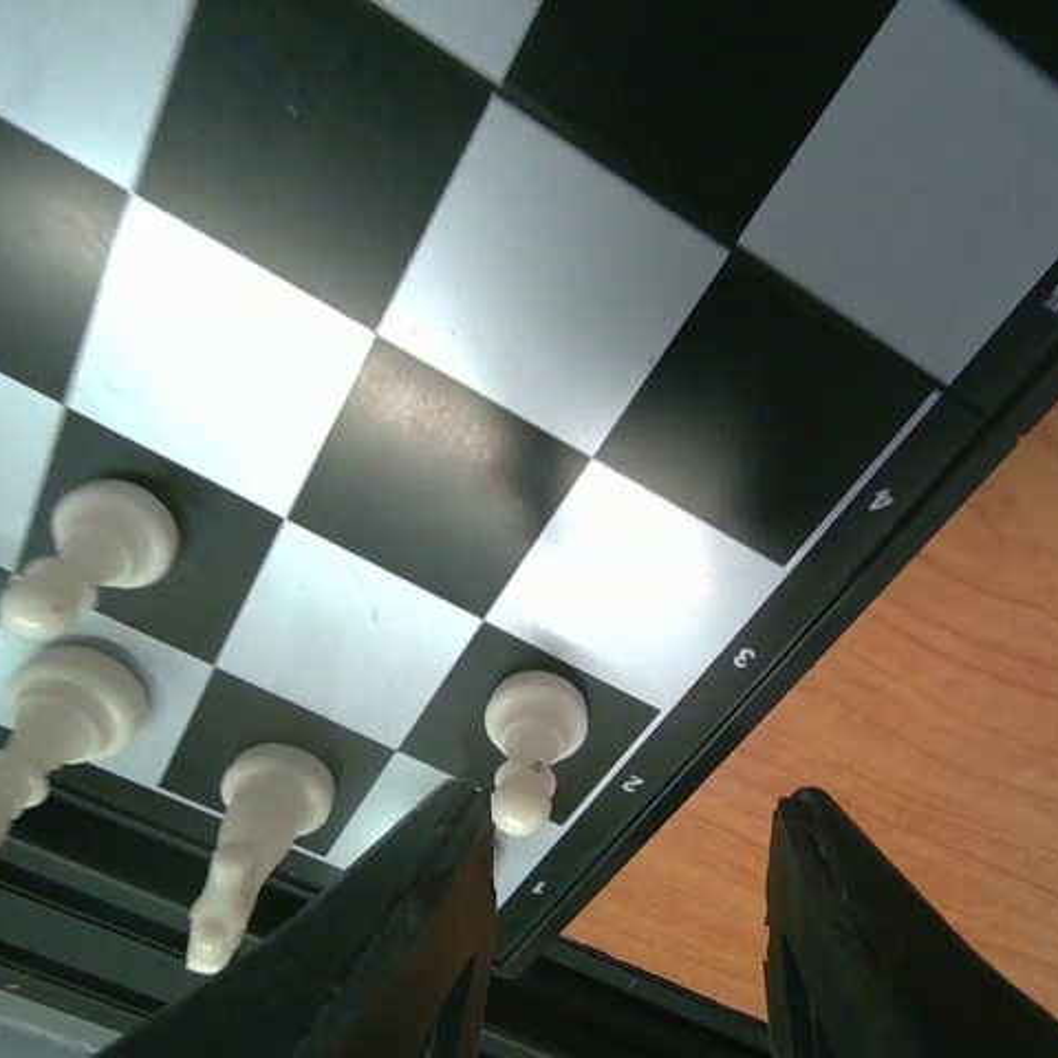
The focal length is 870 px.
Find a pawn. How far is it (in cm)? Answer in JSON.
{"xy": [530, 739], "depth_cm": 12.8}
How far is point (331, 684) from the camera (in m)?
0.136
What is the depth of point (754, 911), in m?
0.183
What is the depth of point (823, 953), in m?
0.073
